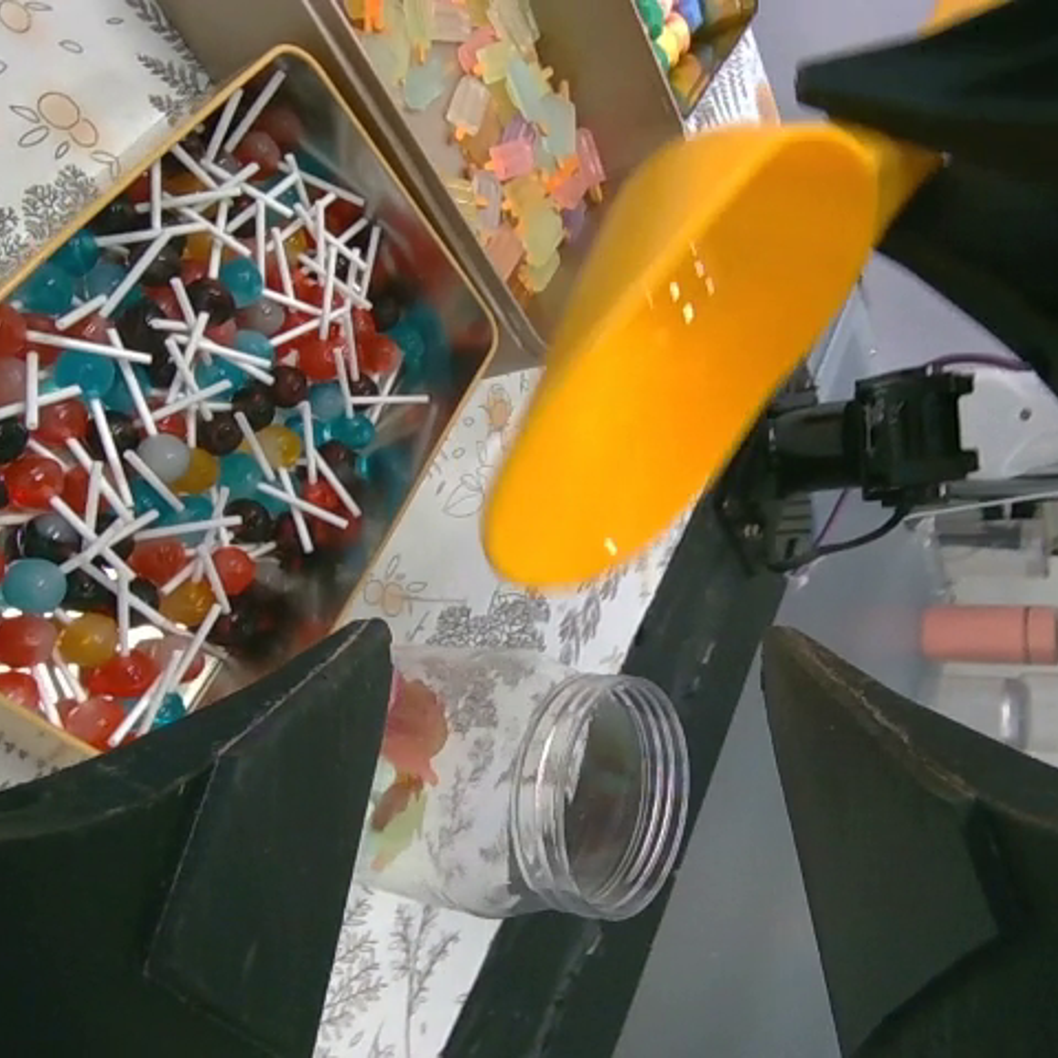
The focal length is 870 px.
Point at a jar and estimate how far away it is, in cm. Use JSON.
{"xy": [527, 776], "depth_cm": 21.1}
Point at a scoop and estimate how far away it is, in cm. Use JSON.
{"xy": [735, 243], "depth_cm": 18.5}
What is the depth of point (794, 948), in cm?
62.1
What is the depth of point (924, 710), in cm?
10.2
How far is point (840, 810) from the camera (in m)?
0.103
